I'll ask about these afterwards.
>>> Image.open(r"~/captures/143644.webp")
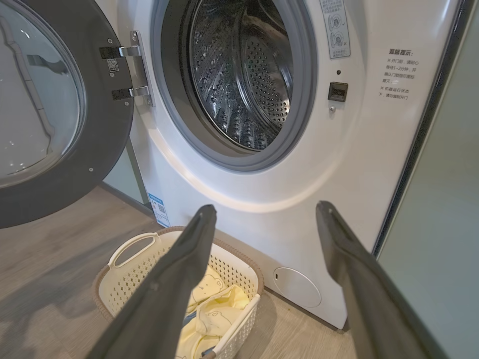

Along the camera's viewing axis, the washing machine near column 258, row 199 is 46.4 cm out.
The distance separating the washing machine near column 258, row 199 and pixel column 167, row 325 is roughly 40.3 cm.
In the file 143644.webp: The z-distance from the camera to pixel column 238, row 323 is 36.3 cm.
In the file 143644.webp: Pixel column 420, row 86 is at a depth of 21.7 cm.
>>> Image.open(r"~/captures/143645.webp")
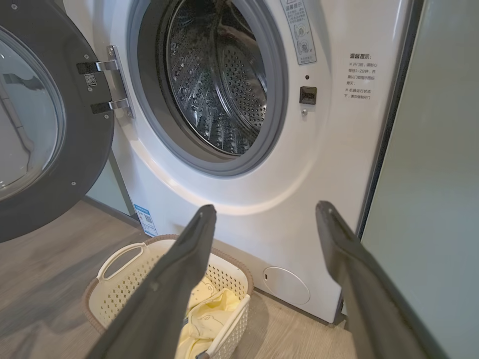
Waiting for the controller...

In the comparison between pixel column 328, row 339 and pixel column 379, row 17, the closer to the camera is pixel column 379, row 17.
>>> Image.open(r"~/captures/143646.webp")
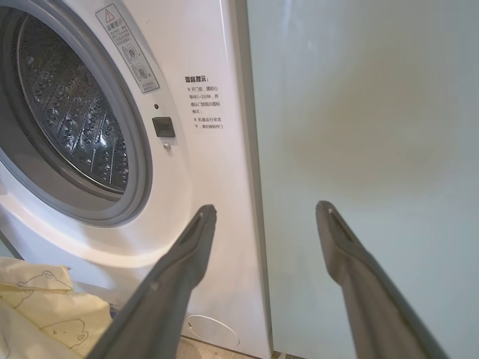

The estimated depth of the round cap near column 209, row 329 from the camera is 45.2 cm.
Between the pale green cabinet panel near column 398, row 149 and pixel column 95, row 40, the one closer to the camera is the pale green cabinet panel near column 398, row 149.
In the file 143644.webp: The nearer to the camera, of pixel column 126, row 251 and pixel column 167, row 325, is pixel column 167, row 325.
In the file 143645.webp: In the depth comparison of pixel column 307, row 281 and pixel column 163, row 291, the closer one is pixel column 163, row 291.
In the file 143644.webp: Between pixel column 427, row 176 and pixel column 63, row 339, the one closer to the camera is pixel column 427, row 176.
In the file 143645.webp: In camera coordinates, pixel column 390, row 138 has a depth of 26.2 cm.
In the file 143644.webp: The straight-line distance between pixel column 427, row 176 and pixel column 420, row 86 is 9.8 cm.
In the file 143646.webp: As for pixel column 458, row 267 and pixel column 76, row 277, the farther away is pixel column 76, row 277.
